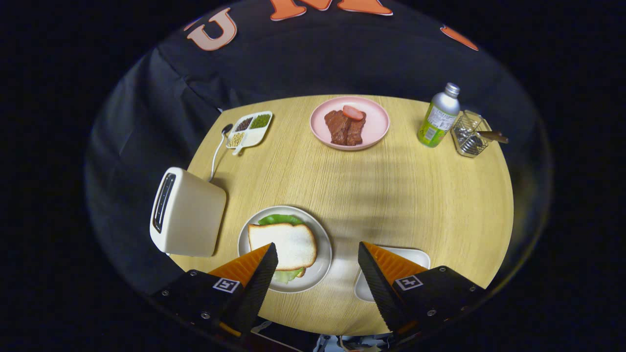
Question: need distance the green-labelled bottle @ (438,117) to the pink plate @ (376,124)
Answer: The straight-line distance between the green-labelled bottle @ (438,117) and the pink plate @ (376,124) is 17.2 centimeters.

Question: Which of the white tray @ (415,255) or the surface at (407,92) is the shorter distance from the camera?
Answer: The nearer to the camera, of the white tray @ (415,255) and the surface at (407,92), is the white tray @ (415,255).

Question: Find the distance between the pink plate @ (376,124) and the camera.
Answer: The pink plate @ (376,124) lies at roughly 36.2 centimeters from the camera.

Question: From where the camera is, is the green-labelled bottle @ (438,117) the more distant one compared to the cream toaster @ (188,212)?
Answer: no

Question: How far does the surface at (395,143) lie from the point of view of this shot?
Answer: From the viewpoint of this photo, the surface at (395,143) is 33.5 centimeters away.

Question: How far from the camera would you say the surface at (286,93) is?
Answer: The camera sees the surface at (286,93) at a depth of 60.9 centimeters.

